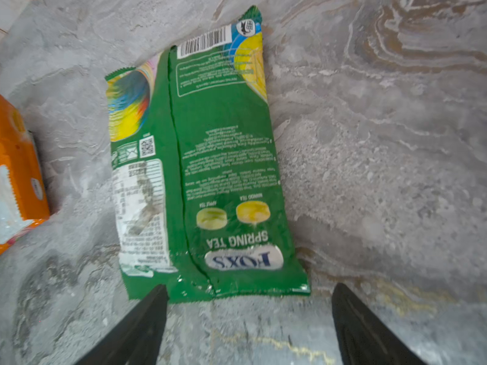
The forward distance from the fingertips along the tool axis to the orange snack @ (8, 196) is 98 millimeters.
In this image, the green pouch @ (205, 240) sits on the gripper's left.
Viewed through the wrist-mounted camera, the green pouch @ (205, 240) is displaced vertically from the gripper's boresight by 9 millimeters up.
In the pointing direction, the distance still to close between the jaws and the green pouch @ (205, 240) is 25 millimeters.
